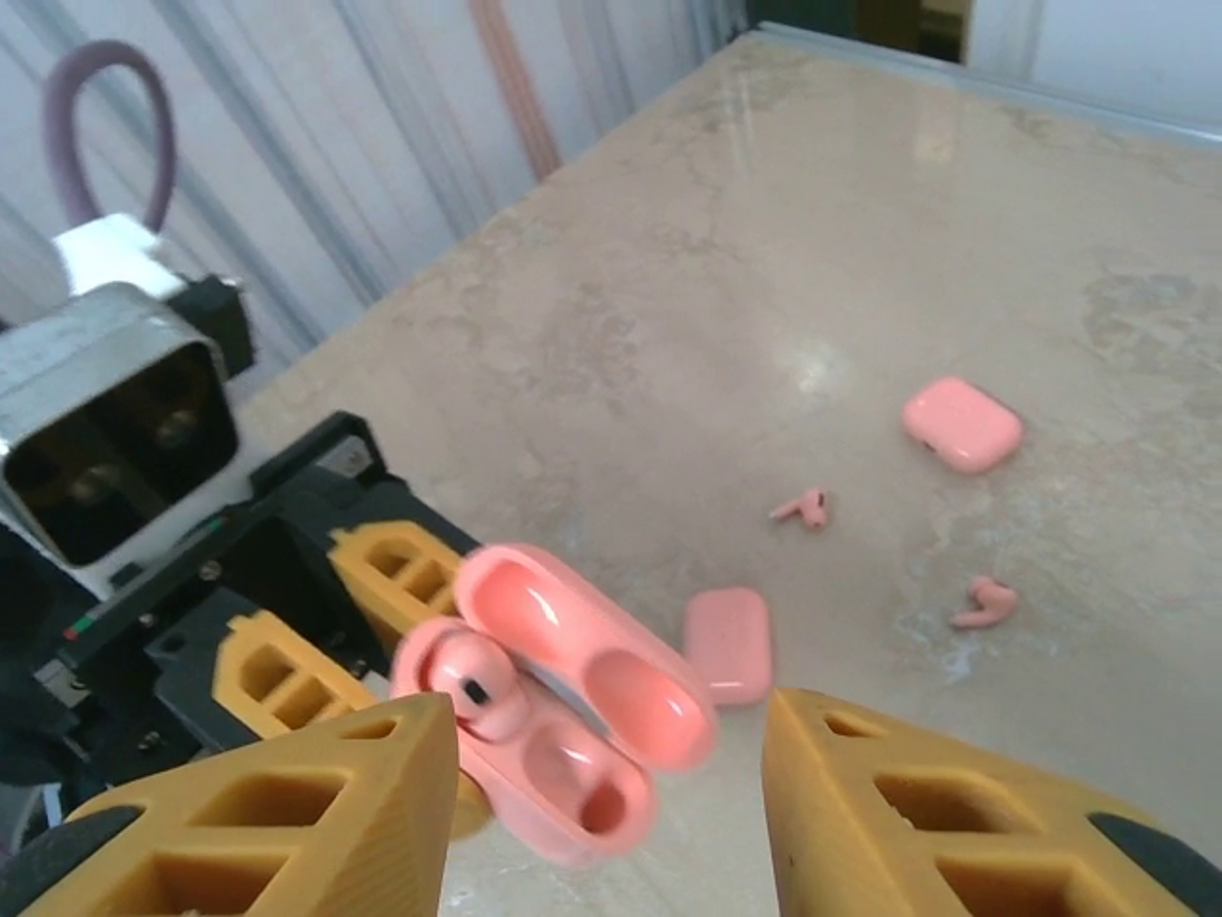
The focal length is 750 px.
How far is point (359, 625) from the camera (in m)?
0.196
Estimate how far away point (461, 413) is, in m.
0.559
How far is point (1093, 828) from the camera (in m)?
0.061
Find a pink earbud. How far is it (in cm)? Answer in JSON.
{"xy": [468, 669], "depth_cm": 14.3}
